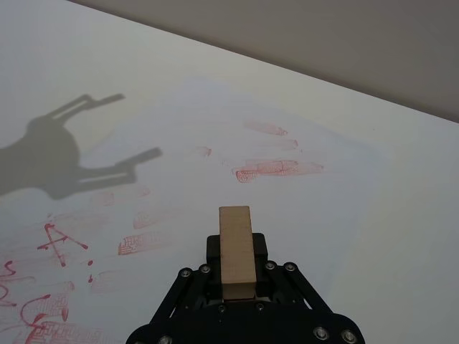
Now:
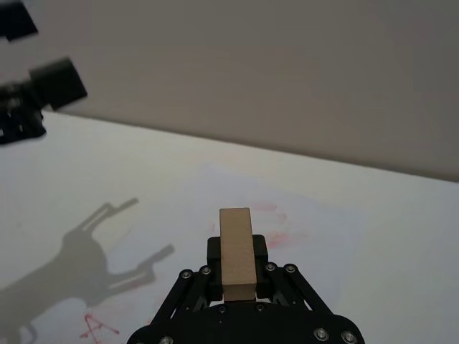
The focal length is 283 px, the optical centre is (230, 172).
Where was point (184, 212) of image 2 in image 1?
[177, 115]
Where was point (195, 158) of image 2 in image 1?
[195, 63]
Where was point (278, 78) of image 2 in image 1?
out of view
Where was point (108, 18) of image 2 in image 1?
out of view
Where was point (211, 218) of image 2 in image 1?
[208, 126]
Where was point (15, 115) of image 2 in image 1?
out of view
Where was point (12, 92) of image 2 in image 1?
out of view
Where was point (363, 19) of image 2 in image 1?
out of view
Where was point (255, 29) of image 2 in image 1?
out of view
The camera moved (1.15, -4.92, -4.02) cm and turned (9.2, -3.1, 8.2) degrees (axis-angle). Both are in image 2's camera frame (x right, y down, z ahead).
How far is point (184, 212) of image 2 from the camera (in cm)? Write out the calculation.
In image 1: (177, 115)
Lens distortion: small
With the camera's turn undone = (177, 115) rotated by (-9.2, 3.1, -8.2) degrees = (189, 168)
Shift in y = 168 - 212 = -44 px
Pixels from centre = 168 - 172 = -4 px
Depth = (focal length × move down - pixels from centre × move ahead) / shift = (283 × (-4.92) - (-4) × (-4.02)) / (-44) = (-1392.36 - 16.08) / (-44) = -1408.44 / (-44) = 32.0 cm
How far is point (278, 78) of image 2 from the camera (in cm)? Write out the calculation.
In image 1: out of view, so can't triangulate
Estimated depth ≈ 34.4 cm
